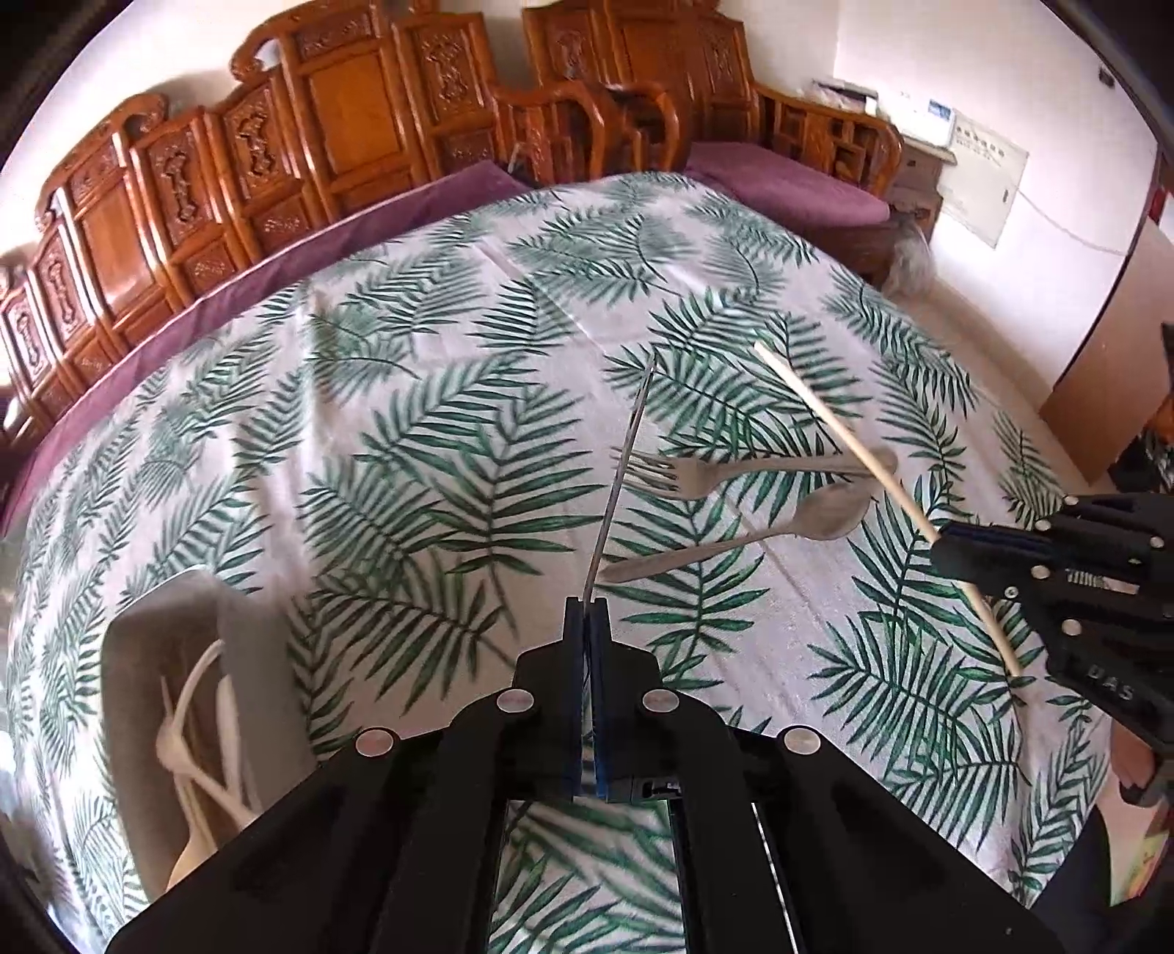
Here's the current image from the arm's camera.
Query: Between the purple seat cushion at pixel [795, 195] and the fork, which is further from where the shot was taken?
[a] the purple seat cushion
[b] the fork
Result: a
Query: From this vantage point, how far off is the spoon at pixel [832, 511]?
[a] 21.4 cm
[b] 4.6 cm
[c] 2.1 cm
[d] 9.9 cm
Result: a
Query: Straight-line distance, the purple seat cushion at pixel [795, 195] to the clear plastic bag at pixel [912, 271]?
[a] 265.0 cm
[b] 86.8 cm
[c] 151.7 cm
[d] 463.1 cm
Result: b
